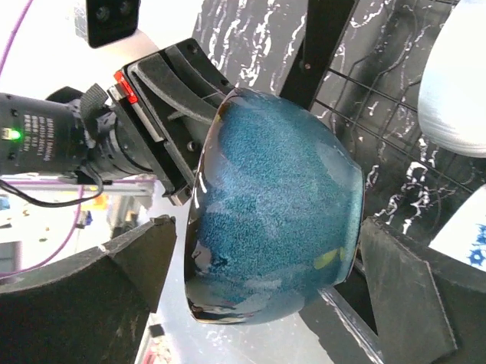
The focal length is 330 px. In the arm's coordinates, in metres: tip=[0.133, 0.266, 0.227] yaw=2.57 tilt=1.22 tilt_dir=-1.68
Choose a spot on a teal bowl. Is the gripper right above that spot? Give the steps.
Teal bowl: at (276, 207)
Spot straight below the gripper: (265, 222)
Error right in the image: about 0.021 m
Error up in the image: about 0.006 m
Image right, in the arm's axes = (cos(yaw), sin(yaw)) = (cos(2.57), sin(2.57)) = (-0.841, 0.541)
Image up, in the arm's axes = (-sin(yaw), cos(yaw)) = (-0.541, -0.841)
Move = error right * image right + error up * image up = 0.021 * (-0.841, 0.541) + 0.006 * (-0.541, -0.841) = (-0.021, 0.006) m
Target = tip + move = (0.133, 0.266) + (-0.021, 0.006) = (0.112, 0.272) m
Length of the move = sqrt((-0.021)^2 + 0.006^2) = 0.022 m
Lined up (within 0.02 m)? 0.022 >= 0.02, so no
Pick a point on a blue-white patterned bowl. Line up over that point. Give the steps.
Blue-white patterned bowl: at (484, 237)
Spot straight below the gripper: (265, 222)
Error right in the image: about 0.051 m
Error up in the image: about -0.009 m
Image right, in the arm's axes = (cos(yaw), sin(yaw)) = (cos(2.57), sin(2.57)) = (-0.841, 0.541)
Image up, in the arm's axes = (-sin(yaw), cos(yaw)) = (-0.541, -0.841)
Move = error right * image right + error up * image up = 0.051 * (-0.841, 0.541) + (-0.009) * (-0.541, -0.841) = (-0.038, 0.035) m
Target = tip + move = (0.133, 0.266) + (-0.038, 0.035) = (0.095, 0.301) m
Length of the move = sqrt((-0.038)^2 + 0.035^2) = 0.052 m
Lined up before the move (within 0.02 m)? 0.052 >= 0.02, so no
